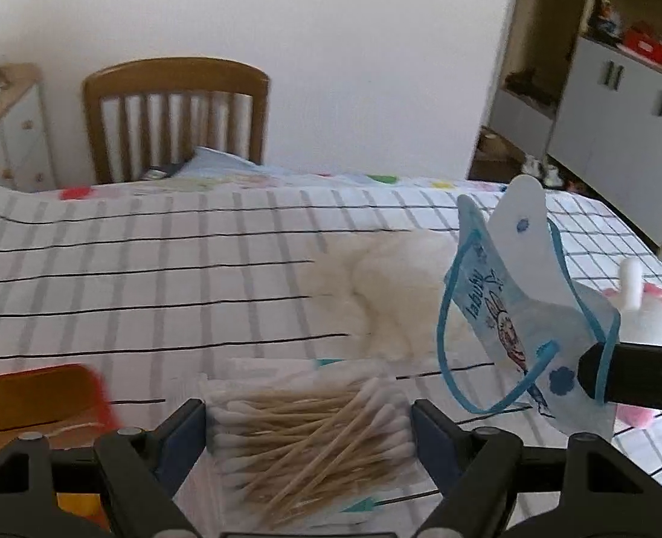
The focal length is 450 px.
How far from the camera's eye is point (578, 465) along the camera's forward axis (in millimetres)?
76

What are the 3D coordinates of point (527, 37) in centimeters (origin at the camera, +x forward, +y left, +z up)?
(266.4, -138.2, 164.1)

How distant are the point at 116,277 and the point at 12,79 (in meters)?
0.834

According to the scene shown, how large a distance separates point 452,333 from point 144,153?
0.970m

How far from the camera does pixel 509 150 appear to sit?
279.6cm

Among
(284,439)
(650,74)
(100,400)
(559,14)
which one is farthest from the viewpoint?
(559,14)

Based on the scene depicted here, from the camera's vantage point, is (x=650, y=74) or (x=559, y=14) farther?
(x=559, y=14)

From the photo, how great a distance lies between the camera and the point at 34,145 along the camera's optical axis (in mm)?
859

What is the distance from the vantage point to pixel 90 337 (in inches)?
12.45

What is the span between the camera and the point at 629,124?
1.882 m

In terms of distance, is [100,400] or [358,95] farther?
[358,95]

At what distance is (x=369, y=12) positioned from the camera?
105.3 cm

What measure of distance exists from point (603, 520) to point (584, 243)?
57.0 centimetres

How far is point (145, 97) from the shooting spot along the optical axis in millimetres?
975

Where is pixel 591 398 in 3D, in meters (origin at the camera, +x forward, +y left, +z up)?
(0.153, -0.104, -0.049)

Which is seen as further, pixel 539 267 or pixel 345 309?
pixel 345 309

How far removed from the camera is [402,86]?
3.994 feet

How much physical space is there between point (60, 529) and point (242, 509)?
3.14 inches

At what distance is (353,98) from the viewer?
1200 millimetres

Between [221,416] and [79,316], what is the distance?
0.846ft

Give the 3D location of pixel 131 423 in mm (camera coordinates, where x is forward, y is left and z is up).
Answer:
(266, 131, -101)

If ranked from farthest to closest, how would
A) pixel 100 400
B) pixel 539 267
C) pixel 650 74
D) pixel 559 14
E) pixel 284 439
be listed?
1. pixel 559 14
2. pixel 650 74
3. pixel 100 400
4. pixel 539 267
5. pixel 284 439

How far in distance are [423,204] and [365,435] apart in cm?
43.2
